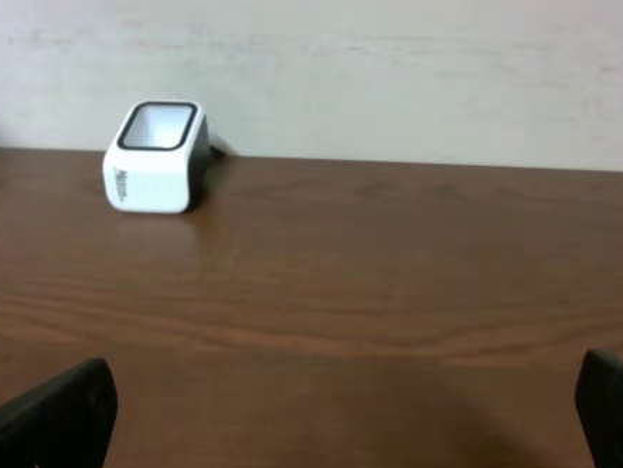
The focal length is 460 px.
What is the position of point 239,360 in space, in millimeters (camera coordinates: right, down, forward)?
(-48, 86, 317)

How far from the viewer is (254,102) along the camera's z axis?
22.93 inches

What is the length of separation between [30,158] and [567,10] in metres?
0.69

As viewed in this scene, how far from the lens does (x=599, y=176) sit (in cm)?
56.2

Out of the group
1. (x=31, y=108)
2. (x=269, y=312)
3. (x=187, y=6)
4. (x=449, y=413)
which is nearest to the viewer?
(x=449, y=413)

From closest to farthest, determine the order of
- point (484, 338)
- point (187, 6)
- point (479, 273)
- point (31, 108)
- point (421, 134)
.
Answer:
point (484, 338) → point (479, 273) → point (187, 6) → point (421, 134) → point (31, 108)

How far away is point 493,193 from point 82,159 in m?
0.52

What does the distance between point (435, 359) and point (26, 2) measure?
599mm

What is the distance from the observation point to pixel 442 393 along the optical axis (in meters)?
0.29

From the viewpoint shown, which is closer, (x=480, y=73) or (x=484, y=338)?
(x=484, y=338)

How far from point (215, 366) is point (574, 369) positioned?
24.3 centimetres

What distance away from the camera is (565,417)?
10.64 inches

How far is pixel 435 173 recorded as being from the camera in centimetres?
57.1

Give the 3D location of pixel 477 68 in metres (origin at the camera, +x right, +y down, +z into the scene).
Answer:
(0.198, -0.196, 0.530)

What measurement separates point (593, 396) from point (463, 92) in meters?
0.52

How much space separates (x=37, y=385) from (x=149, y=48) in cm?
41.0

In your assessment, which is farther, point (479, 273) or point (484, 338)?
point (479, 273)

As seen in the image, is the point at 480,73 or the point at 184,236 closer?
the point at 184,236

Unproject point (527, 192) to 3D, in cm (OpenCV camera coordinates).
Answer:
(25.5, -4.9, 52.6)

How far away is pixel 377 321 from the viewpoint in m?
0.35

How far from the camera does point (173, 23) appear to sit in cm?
54.3

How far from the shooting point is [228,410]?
11.17 inches

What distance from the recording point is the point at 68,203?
1.690 ft
